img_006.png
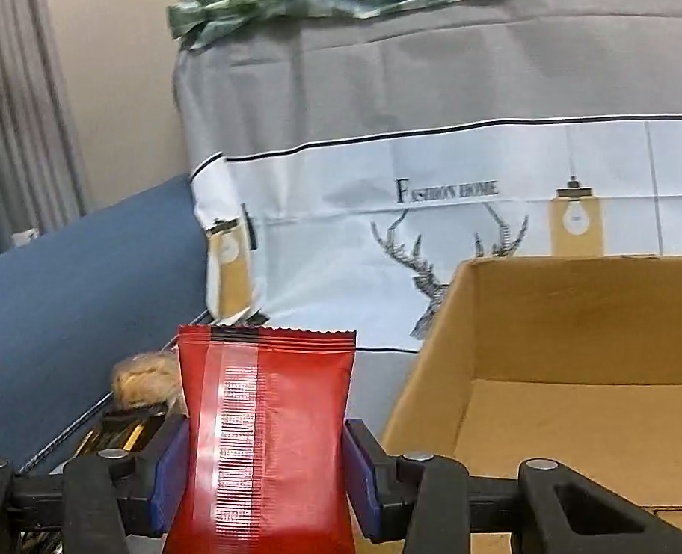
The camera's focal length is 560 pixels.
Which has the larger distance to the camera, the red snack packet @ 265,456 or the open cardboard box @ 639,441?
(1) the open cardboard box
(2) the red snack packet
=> (1)
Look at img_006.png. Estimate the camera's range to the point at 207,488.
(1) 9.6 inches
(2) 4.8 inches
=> (2)
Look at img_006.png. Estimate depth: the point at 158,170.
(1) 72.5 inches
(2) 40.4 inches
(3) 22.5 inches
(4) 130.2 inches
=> (2)
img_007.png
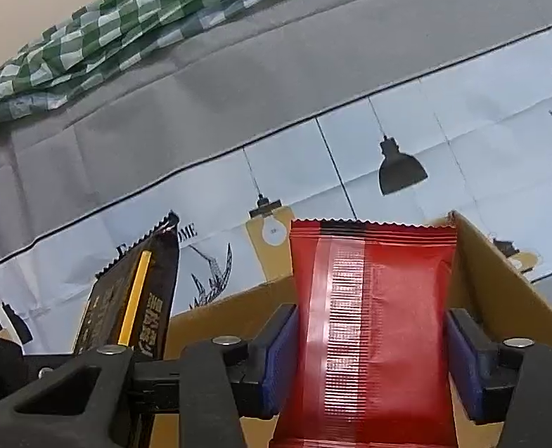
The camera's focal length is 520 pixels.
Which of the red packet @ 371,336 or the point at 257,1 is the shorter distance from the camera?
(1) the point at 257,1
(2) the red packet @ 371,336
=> (2)
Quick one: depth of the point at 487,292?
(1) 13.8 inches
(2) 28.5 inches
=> (1)
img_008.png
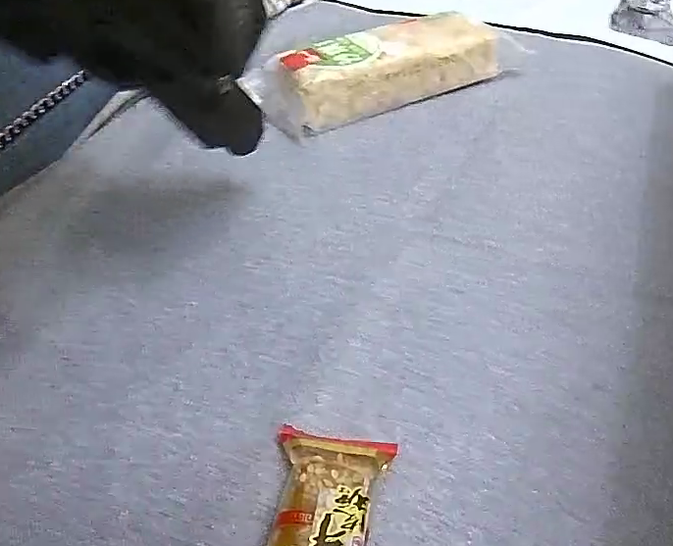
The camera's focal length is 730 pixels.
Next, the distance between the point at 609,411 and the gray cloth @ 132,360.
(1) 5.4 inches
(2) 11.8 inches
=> (1)
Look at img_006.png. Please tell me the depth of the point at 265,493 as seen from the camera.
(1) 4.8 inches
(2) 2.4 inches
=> (1)
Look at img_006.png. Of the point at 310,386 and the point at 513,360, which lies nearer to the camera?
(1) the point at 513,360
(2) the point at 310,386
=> (2)
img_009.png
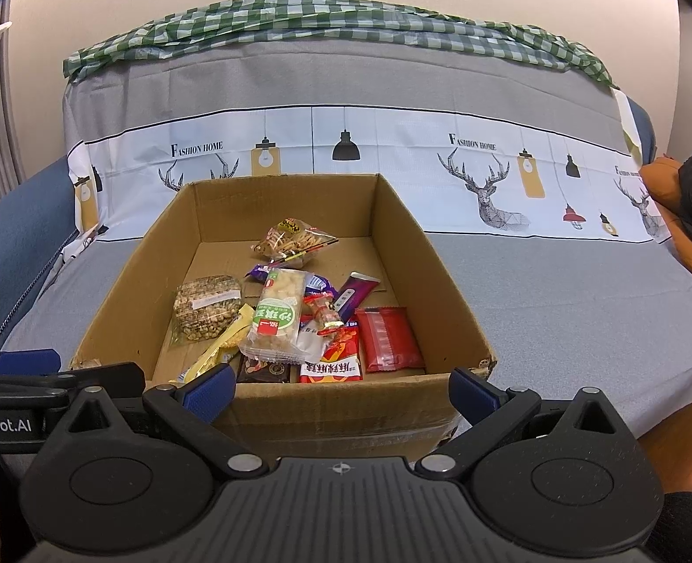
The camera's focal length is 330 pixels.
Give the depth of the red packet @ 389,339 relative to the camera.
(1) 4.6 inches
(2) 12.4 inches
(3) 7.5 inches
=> (2)
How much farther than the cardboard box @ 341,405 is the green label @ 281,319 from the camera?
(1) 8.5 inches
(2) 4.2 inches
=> (2)
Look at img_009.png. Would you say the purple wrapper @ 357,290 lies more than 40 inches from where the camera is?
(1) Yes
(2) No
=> (2)
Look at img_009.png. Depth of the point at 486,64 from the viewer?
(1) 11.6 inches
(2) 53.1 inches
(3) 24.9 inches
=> (3)
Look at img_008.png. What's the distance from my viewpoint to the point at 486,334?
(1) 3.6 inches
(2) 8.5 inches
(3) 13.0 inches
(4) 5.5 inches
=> (2)
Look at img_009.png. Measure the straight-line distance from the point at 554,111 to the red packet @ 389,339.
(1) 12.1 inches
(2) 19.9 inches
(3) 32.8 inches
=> (3)
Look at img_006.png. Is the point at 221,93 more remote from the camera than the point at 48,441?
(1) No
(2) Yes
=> (2)
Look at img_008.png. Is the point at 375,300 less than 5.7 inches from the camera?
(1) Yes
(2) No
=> (2)
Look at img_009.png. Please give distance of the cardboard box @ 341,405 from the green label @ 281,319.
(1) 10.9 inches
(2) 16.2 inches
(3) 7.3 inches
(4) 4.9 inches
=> (4)
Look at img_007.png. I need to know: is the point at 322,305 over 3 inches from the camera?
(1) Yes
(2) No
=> (1)
